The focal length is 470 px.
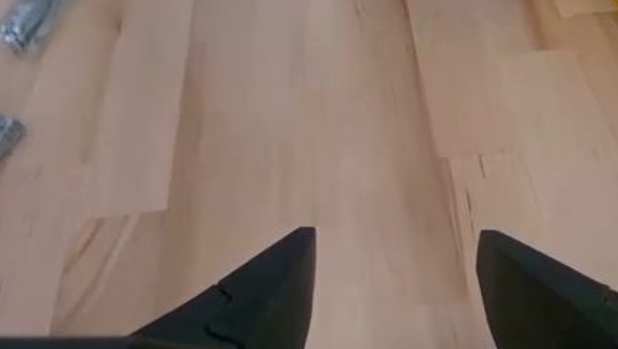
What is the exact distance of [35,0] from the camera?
323mm

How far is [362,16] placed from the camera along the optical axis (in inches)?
11.44

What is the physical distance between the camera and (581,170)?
0.714 ft

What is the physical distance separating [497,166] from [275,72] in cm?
13.6

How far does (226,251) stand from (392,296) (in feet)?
0.261

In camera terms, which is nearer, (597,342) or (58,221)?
(597,342)

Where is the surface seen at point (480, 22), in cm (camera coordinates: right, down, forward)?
(10.5, -9.3, 27.5)

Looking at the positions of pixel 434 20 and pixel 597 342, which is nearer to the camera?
pixel 597 342

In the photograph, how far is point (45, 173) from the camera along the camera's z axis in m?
0.264

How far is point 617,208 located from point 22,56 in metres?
0.352

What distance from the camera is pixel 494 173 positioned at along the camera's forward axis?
22.4cm

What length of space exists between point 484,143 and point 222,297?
19.5cm

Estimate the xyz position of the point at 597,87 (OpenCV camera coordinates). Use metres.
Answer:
(0.159, -0.048, 0.240)

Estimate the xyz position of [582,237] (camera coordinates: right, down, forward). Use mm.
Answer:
(126, 29, 202)

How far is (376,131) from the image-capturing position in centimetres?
24.7

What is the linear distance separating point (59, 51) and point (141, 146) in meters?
0.102

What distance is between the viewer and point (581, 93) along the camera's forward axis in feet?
0.787

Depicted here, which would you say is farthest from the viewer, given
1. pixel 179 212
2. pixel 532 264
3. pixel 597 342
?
pixel 179 212

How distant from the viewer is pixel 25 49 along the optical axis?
313 mm

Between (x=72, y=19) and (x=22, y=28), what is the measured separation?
29 mm

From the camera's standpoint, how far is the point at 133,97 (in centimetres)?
28.2

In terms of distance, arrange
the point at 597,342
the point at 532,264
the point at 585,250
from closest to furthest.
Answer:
the point at 597,342, the point at 532,264, the point at 585,250

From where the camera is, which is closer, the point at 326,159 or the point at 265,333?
the point at 265,333
